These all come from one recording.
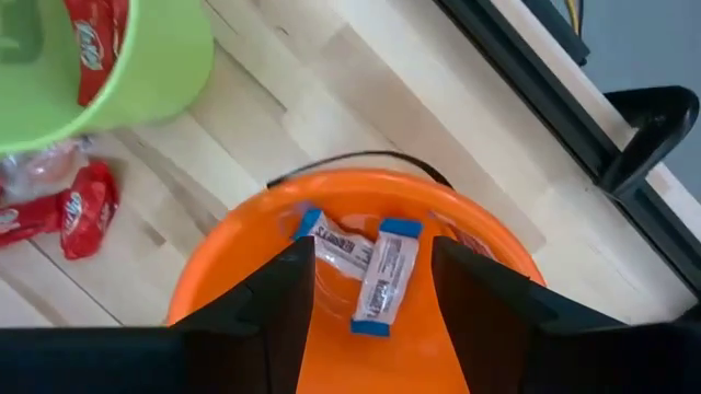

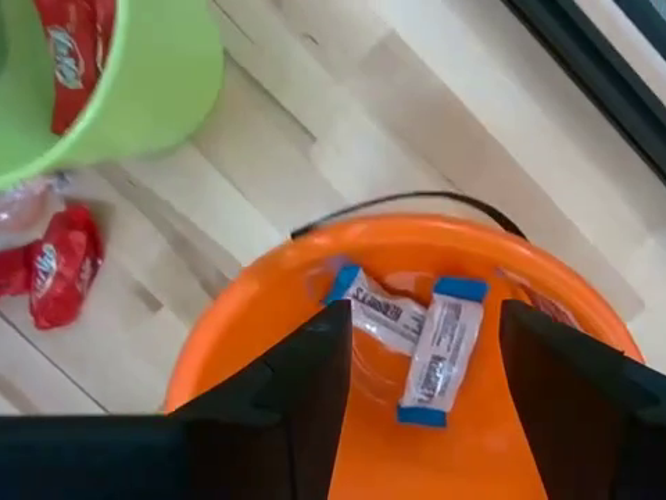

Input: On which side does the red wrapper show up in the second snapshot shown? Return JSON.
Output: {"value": "left"}
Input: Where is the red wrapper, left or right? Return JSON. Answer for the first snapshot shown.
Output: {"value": "left"}
